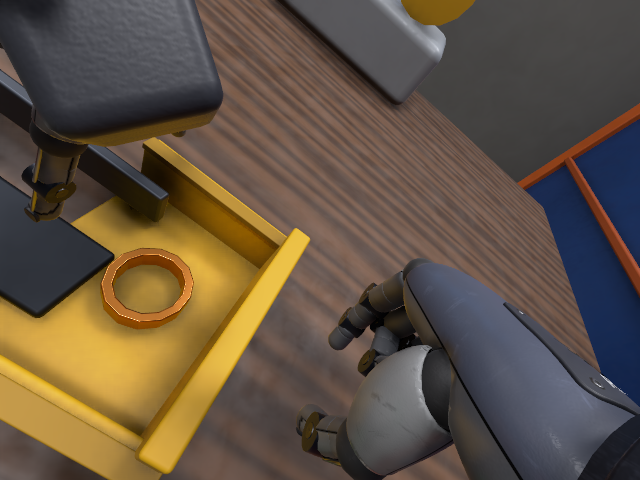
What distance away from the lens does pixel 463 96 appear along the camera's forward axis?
3.602 m

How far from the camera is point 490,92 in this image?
3484 mm

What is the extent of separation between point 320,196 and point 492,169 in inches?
35.91

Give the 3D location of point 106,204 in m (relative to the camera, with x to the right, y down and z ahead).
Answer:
(-0.206, -0.034, 0.287)

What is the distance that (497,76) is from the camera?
132.66 inches

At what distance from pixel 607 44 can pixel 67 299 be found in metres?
4.497

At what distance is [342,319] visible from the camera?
0.192 m

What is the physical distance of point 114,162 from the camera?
10.32 inches

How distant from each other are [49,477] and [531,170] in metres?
4.790

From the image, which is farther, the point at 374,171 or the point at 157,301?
the point at 374,171

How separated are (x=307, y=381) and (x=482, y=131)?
14.128 ft

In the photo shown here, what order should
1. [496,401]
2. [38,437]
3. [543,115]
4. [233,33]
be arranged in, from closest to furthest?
[496,401], [38,437], [233,33], [543,115]

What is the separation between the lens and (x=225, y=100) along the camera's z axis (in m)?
0.478

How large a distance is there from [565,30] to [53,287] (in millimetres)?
4359

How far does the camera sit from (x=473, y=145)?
1134 millimetres

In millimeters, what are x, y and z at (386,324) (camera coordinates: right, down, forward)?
(38, 49, 171)

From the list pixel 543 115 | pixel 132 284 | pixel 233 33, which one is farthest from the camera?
pixel 543 115

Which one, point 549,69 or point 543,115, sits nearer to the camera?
point 549,69

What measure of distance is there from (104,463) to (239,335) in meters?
0.093

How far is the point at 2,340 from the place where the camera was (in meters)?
0.203

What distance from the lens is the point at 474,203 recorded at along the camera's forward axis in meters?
0.827

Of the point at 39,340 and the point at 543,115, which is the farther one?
the point at 543,115

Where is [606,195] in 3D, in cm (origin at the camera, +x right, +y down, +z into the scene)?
(144.0, -22.4, 149.2)
